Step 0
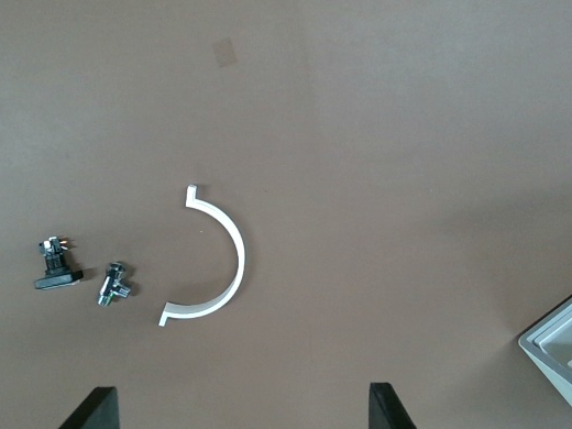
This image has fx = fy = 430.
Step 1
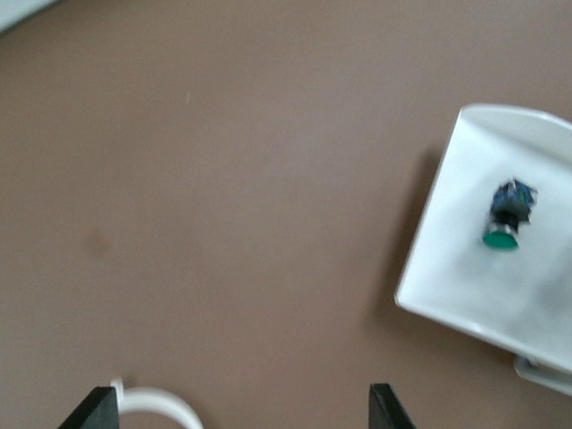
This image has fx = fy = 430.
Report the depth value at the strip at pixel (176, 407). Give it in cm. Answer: 48.4 cm
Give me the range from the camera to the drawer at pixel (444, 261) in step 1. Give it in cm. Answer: 56.0 cm
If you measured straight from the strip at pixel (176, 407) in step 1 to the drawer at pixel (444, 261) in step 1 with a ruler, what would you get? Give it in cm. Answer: 38.2 cm
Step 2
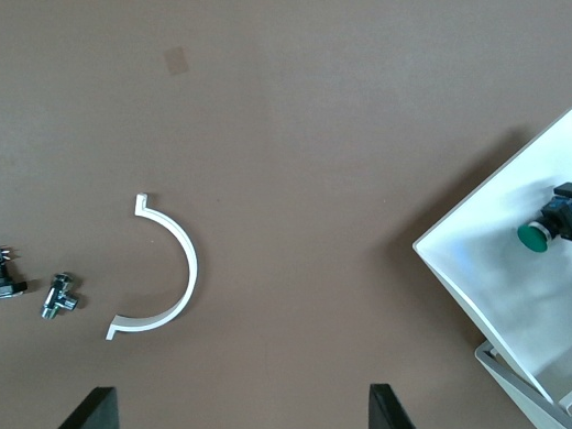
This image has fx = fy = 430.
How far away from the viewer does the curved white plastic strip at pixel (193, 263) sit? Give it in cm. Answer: 54.5 cm
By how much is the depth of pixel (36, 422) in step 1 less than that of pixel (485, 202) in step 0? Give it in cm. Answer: 11.3 cm
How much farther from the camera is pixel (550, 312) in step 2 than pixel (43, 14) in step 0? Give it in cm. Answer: 9.1 cm
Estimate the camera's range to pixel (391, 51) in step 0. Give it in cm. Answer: 53.1 cm
